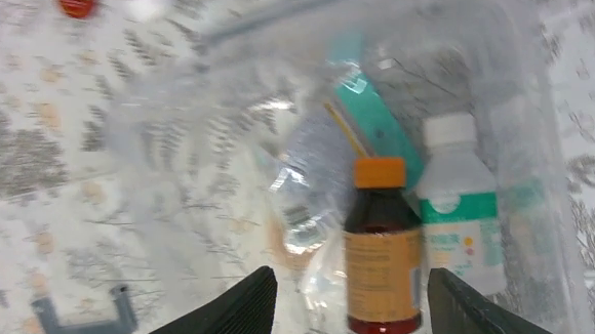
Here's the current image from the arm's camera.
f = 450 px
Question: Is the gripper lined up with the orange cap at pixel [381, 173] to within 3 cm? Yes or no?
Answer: No

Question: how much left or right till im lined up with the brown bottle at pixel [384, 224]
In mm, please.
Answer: Around 17 mm to the right.

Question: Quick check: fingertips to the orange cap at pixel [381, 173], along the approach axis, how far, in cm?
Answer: 9.4 cm forward.

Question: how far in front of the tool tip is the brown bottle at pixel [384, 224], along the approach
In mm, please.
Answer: About 72 mm, forward only.

